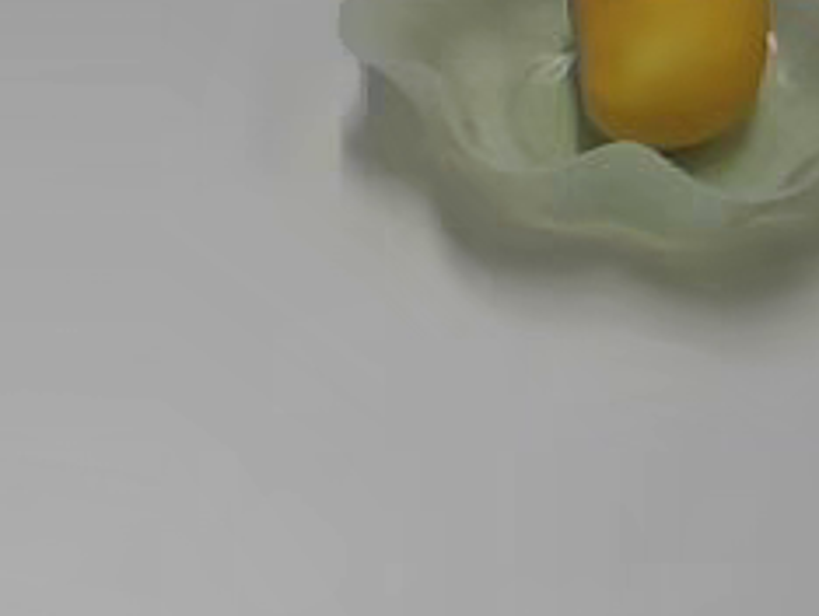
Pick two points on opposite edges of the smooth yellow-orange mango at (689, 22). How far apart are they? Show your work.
Physical span ≈ 6.0 cm
Opposite edges: (575, 22), (768, 22)
Span in pixels = 768 − 575 = 193 px
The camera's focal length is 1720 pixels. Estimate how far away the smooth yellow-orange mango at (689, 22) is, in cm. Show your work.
Distance from the camera = focal length × physical span / span in pixels = 1720 × 6.0 / 193 = 53.5 cm
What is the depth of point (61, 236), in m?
0.553
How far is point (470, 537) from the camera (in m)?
0.468
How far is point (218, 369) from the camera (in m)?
0.513
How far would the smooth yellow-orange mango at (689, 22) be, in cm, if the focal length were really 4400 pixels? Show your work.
Distance from the camera = focal length × physical span / span in pixels = 4400 × 6.0 / 193 = 136.8 cm
